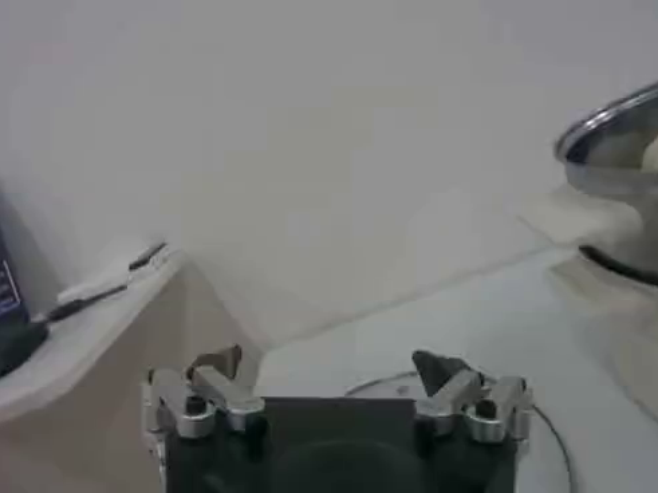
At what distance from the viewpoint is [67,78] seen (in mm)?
628

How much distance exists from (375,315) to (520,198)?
0.278 meters

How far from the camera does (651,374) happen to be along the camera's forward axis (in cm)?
33.3

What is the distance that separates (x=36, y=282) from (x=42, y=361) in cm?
35.2

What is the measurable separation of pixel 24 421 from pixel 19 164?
0.491 metres

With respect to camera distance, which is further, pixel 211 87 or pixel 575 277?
pixel 211 87

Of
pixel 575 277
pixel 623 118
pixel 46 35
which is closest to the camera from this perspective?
pixel 575 277

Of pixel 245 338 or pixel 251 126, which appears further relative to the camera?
pixel 245 338

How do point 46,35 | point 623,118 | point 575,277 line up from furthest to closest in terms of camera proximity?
point 46,35 → point 623,118 → point 575,277

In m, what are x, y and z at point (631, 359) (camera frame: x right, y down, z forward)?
(0.236, 0.089, 0.355)

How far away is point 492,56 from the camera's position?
1.983 feet

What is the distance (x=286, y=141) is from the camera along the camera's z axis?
64.8 cm

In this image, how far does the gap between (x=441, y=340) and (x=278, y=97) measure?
40.3cm

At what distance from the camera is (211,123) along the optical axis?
64.4cm

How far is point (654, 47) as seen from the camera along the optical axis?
0.590 m

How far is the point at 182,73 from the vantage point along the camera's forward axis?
0.622 m

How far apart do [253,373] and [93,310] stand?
0.967 feet

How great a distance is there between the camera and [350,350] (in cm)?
64.8

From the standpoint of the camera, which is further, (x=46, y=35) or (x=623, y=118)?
(x=46, y=35)

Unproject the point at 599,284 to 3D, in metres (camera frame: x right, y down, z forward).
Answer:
(0.191, 0.027, 0.320)

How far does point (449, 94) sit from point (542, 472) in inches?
18.51

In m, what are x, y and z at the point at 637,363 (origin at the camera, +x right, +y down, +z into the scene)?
(0.237, 0.090, 0.349)

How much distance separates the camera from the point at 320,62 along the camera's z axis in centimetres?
61.3
